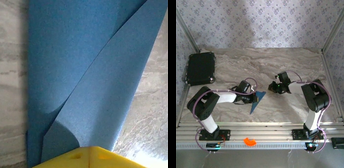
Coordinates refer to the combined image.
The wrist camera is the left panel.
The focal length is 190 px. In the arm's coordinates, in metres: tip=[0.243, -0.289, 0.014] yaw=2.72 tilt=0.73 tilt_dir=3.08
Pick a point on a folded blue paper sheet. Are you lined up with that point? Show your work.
Folded blue paper sheet: pixel (73, 65)
Spot straight below the gripper: (85, 156)
Offset right in the picture: about -0.008 m
Offset up in the picture: about 0.046 m
Picture right, in the arm's axes = (cos(yaw), sin(yaw)) = (cos(2.72), sin(2.72)) = (-0.912, 0.409)
Picture up, in the arm's axes = (-sin(yaw), cos(yaw)) = (-0.409, -0.912)
Move = offset right * picture right + offset up * picture up = -0.008 * (-0.912, 0.409) + 0.046 * (-0.409, -0.912) = (-0.012, -0.045) m
New position = tip + move = (0.243, -0.289) + (-0.012, -0.045) = (0.231, -0.334) m
Length of the move = sqrt((-0.012)^2 + (-0.045)^2) = 0.047 m
Lined up (within 0.02 m)? 0.047 >= 0.02, so no
